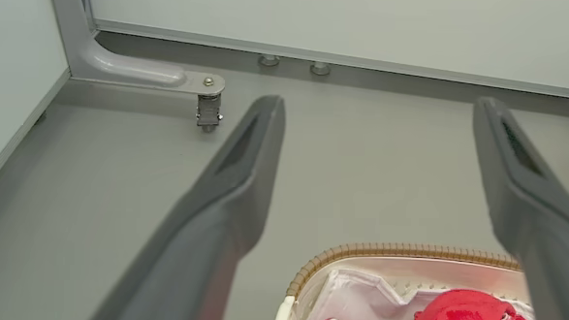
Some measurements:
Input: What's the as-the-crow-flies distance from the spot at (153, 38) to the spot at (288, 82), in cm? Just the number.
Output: 24.5
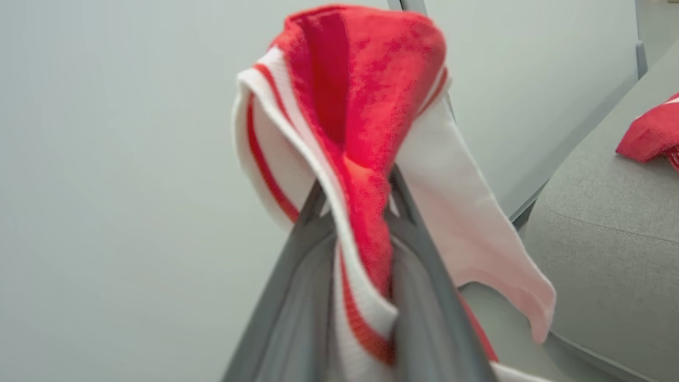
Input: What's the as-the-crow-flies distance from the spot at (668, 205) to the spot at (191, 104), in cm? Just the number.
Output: 60.4
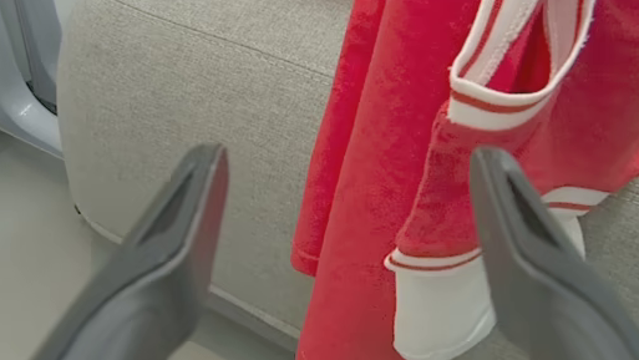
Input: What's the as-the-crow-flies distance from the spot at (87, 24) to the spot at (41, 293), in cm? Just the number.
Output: 30.8
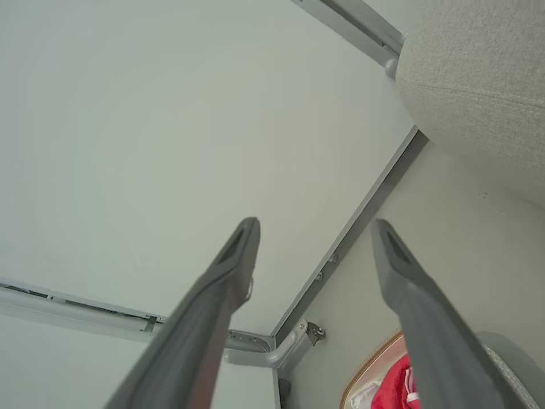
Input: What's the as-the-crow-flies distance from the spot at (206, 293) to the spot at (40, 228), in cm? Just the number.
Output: 88.5
